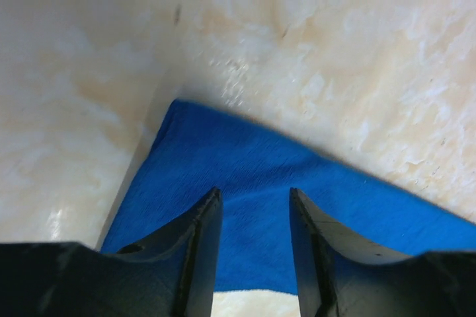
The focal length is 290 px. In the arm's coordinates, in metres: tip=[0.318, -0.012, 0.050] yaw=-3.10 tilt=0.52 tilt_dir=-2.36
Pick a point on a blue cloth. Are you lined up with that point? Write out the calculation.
Blue cloth: at (216, 151)
Going straight down, the gripper lands at: (232, 162)
Error right in the picture ≈ -0.010 m
Error up in the picture ≈ 0.009 m
Picture right, in the arm's axes = (cos(yaw), sin(yaw)) = (cos(-3.10), sin(-3.10)) = (-0.999, -0.042)
Picture up, in the arm's axes = (-sin(yaw), cos(yaw)) = (0.042, -0.999)
Move = error right * picture right + error up * picture up = -0.010 * (-0.999, -0.042) + 0.009 * (0.042, -0.999) = (0.010, -0.009) m
Goal = tip + move = (0.318, -0.012) + (0.010, -0.009) = (0.328, -0.021) m
Length of the move = sqrt(0.010^2 + (-0.009)^2) = 0.013 m
Lined up (within 0.02 m)? 0.013 < 0.02, so yes
